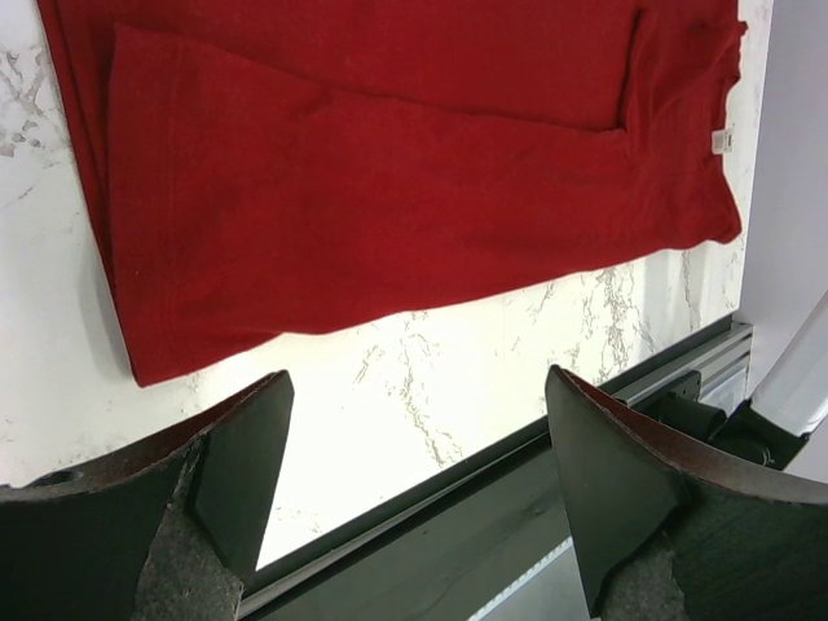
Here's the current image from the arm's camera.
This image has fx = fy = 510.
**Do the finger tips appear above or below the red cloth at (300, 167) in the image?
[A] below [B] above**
A

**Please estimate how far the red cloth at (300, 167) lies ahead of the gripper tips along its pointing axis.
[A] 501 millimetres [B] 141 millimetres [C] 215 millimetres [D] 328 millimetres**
B

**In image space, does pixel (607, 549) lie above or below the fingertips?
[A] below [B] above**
A

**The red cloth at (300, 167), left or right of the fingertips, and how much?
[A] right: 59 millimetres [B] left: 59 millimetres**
B

